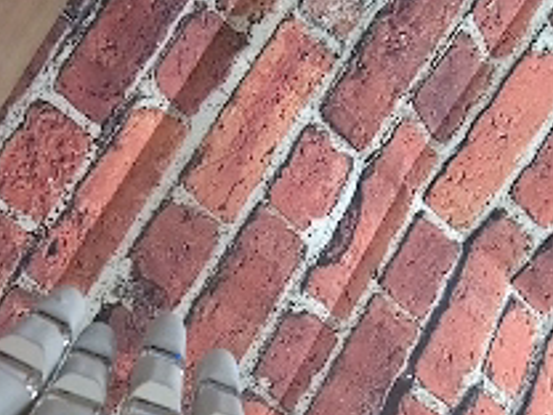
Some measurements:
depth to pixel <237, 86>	55.1cm
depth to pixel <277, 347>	53.0cm
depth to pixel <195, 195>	52.7cm
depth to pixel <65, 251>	49.1cm
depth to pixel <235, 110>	54.7cm
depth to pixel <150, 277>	50.8cm
